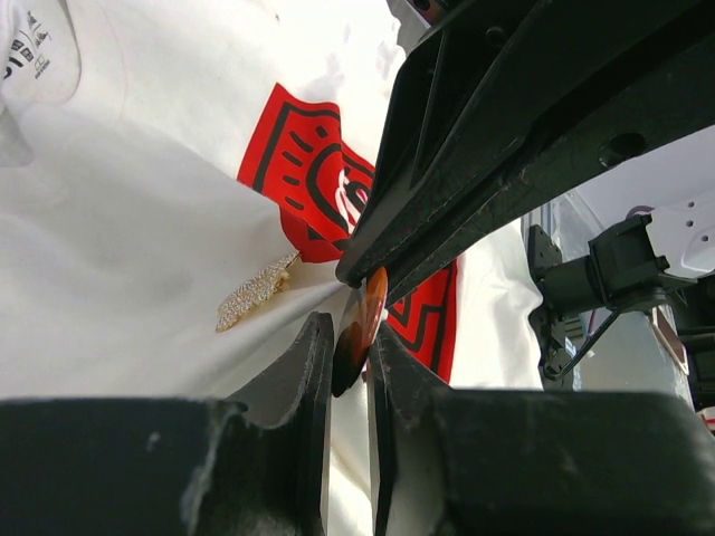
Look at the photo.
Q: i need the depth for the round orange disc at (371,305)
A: 0.125 m or so.
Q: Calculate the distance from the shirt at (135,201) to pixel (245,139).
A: Around 0.093 m.
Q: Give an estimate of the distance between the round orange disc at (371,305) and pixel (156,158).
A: Best guess: 0.184 m.
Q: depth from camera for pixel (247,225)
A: Depth: 0.266 m.
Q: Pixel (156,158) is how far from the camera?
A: 0.246 m, roughly.
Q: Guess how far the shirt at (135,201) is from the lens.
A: I'd estimate 0.229 m.
